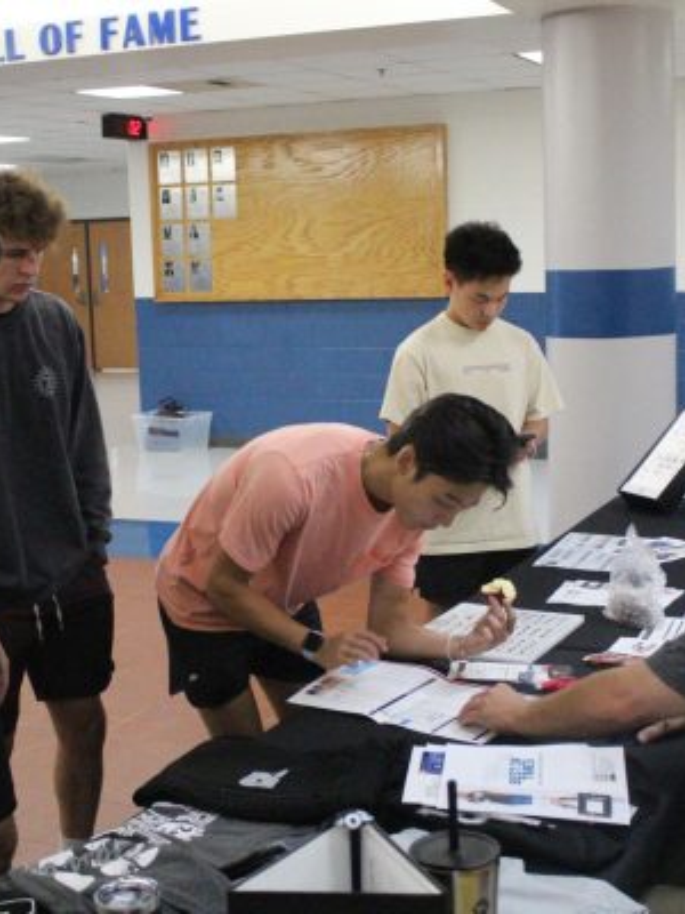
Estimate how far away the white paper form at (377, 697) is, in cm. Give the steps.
Edges: (293, 694), (489, 738)
Actual size ≈ 36.0 cm
Size in the image = √((489 - 293)² + (738 - 694)²) = 201 px
Focal length ≈ 1260 px
Depth = focal length × actual size / size in the image = 1260 × 36.0 / 201 = 225.7 cm
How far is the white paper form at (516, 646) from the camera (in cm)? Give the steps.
Edges: (428, 624), (565, 639)
Actual size ≈ 29.1 cm
Size in the image = √((565 - 428)² + (639 - 624)²) = 138 px
Depth = focal length × actual size / size in the image = 1260 × 29.1 / 138 = 265.7 cm
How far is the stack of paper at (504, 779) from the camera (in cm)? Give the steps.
Edges: (405, 773), (628, 786)
Actual size ≈ 33.2 cm
Size in the image = √((628 - 405)² + (786 - 773)²) = 223 px
Depth = focal length × actual size / size in the image = 1260 × 33.2 / 223 = 187.6 cm
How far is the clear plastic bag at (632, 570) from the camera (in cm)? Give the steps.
Edges: (633, 525), (611, 620)
Actual size ≈ 21.5 cm
Size in the image = √((633 - 611)² + (620 - 525)²) = 98 px
Depth = focal length × actual size / size in the image = 1260 × 21.5 / 98 = 276.4 cm
